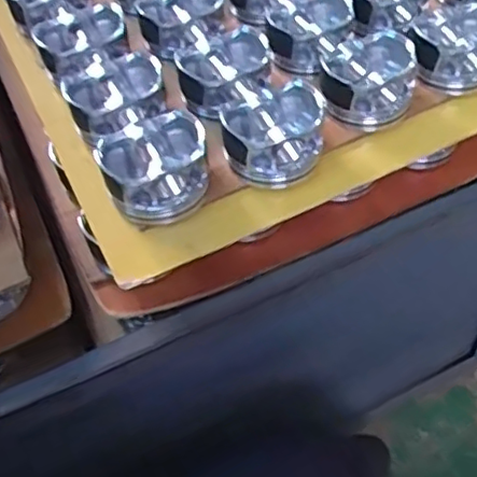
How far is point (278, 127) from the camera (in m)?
0.516
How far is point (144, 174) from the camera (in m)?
0.496
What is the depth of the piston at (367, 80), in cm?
58.0
